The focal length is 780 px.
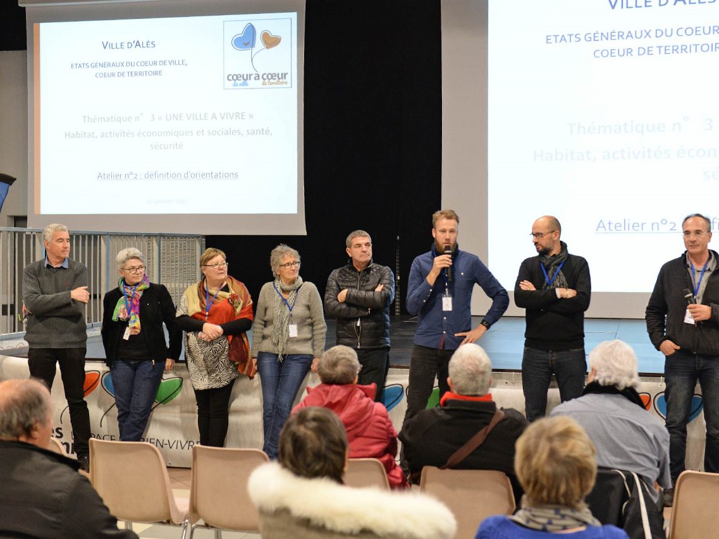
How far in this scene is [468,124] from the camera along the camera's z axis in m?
7.07

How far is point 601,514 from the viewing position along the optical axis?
244 cm

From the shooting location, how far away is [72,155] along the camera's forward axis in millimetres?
7999

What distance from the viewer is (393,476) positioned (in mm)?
2986

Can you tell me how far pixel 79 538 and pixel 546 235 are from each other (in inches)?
115

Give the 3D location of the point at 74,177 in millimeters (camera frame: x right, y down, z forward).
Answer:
(-2933, -951, 8015)

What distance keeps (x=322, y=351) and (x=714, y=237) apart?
3.49 meters

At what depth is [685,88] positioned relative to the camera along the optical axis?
20.5 ft

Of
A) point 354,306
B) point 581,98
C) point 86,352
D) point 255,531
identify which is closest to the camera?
point 255,531

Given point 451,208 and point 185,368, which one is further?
point 451,208

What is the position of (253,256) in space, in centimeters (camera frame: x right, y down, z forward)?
(-124, -15, 908)

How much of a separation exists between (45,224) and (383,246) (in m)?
3.61

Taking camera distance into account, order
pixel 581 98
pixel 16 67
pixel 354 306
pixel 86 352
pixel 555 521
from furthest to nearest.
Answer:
pixel 16 67
pixel 581 98
pixel 86 352
pixel 354 306
pixel 555 521

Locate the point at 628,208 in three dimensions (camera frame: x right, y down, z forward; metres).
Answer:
(2.17, -0.49, 6.36)

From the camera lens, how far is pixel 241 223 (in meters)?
7.77

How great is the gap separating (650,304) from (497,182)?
284 centimetres

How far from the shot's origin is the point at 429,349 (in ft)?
13.8

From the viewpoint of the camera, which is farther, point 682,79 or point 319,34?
point 319,34

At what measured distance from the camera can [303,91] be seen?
25.8 feet

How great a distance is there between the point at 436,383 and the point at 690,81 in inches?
135

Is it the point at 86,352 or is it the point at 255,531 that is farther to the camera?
the point at 86,352

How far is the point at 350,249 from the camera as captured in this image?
14.0 ft

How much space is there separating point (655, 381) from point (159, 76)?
5.66m
